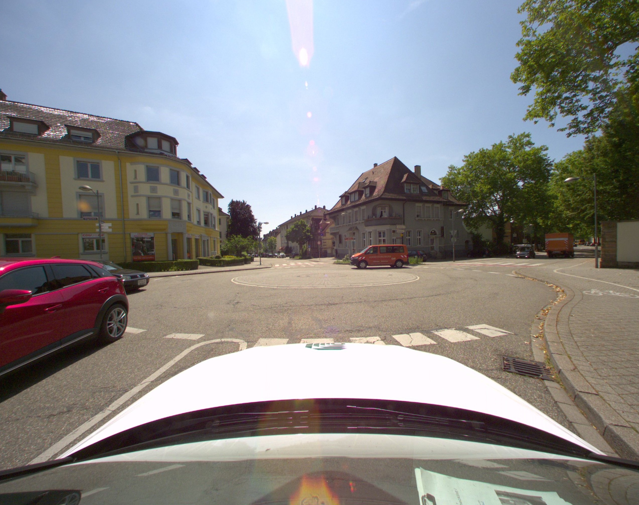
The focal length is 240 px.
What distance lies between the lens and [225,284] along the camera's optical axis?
35.8 ft

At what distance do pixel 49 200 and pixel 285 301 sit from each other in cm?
2669

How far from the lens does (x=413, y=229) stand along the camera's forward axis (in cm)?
3423

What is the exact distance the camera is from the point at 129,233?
2358cm

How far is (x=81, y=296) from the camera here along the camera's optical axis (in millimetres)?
3683

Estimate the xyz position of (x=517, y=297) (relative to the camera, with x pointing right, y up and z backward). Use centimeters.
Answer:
(590, -131, -720)

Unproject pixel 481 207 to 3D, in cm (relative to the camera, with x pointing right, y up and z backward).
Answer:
(2706, 735, -4045)

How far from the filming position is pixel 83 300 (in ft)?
11.9

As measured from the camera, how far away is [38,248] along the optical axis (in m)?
20.8

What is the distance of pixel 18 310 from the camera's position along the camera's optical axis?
281 cm

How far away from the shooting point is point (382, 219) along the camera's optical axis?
3192 centimetres

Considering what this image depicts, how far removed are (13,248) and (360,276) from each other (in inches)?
1122

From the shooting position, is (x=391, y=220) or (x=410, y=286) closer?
(x=410, y=286)

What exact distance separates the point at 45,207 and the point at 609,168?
134 ft

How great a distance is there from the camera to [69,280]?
3786mm

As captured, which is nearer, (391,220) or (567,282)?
(567,282)

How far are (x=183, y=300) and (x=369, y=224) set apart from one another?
28331mm

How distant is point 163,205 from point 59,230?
807 cm

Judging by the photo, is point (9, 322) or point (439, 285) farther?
point (439, 285)

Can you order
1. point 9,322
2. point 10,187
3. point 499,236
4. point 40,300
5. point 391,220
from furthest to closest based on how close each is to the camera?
point 499,236 → point 391,220 → point 10,187 → point 40,300 → point 9,322

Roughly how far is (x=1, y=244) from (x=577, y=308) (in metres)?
34.6

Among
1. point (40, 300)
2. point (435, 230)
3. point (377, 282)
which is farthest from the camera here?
point (435, 230)

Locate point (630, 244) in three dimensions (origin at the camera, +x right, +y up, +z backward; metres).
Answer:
(17.81, 0.45, -13.77)
